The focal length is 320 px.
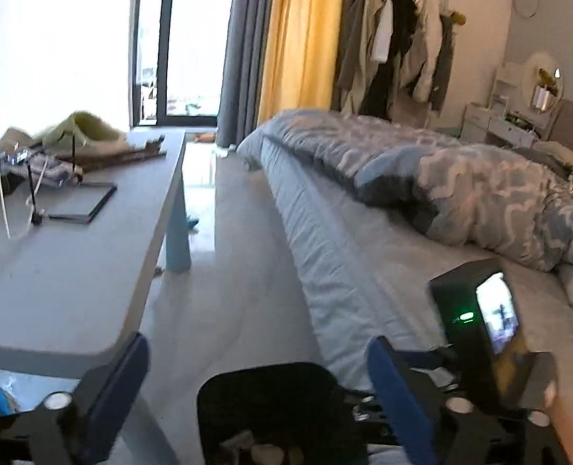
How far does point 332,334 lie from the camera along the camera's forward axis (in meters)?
0.555

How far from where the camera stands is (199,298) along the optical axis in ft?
3.055

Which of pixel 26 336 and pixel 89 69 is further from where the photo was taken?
pixel 89 69

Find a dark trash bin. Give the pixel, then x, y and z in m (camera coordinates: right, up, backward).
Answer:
(285, 391), at (0.003, -0.273, -0.501)

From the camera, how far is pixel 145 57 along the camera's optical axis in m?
1.897

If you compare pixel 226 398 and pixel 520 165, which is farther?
pixel 520 165

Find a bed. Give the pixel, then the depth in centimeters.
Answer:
(467, 230), 52.7 centimeters

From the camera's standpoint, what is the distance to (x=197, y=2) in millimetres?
1769

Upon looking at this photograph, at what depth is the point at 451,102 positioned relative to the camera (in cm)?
227.9

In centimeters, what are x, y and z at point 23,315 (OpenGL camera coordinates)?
(-27.6, -8.5, -24.4)

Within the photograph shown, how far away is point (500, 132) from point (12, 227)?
2.778m

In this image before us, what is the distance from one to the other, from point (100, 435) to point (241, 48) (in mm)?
2062

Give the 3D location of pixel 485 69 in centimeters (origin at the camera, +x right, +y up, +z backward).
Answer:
(176.7, 143.6, -211.5)

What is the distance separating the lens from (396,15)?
154.8 centimetres

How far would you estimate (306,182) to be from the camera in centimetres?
82.0

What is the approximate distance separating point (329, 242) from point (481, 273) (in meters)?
0.472

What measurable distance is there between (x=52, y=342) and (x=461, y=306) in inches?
13.22

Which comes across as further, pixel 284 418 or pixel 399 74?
pixel 399 74

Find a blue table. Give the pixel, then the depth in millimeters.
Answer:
(62,282), 298 millimeters

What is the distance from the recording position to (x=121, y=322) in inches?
10.83
